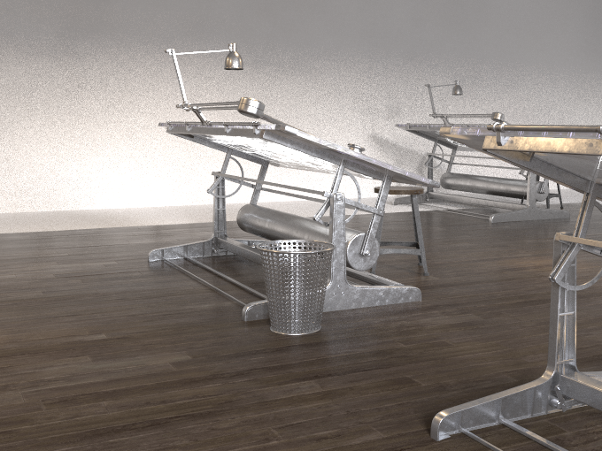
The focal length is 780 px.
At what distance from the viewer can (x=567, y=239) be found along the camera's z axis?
2.36m

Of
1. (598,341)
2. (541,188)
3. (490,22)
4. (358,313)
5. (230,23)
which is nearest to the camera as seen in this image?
(598,341)

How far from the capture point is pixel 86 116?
8158 millimetres

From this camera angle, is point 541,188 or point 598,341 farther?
point 541,188

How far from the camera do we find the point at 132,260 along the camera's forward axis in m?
5.27

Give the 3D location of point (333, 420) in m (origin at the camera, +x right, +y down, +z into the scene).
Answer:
(0.10, 0.60, 2.47)

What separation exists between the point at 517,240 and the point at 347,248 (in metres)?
2.69

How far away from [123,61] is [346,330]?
5.61m

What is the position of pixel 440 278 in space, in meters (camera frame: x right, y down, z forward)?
(0.83, 0.31, 4.68)

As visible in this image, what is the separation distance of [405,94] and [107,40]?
12.2ft

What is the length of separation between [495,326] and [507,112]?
7.47 m

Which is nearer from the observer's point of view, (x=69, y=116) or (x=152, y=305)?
(x=152, y=305)

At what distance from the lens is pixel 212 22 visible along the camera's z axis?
8602 millimetres

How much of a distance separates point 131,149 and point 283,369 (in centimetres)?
586

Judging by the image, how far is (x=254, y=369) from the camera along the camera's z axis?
2.97m

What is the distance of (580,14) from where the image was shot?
35.7 feet

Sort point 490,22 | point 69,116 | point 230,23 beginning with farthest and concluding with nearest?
point 490,22, point 230,23, point 69,116

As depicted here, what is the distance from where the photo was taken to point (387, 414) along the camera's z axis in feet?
8.27

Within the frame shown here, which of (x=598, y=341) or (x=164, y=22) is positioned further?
(x=164, y=22)

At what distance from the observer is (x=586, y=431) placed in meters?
2.37

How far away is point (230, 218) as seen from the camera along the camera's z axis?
7.54 meters

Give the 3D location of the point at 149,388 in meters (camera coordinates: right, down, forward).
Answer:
(-0.52, 0.56, 2.77)

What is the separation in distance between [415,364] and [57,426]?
131cm
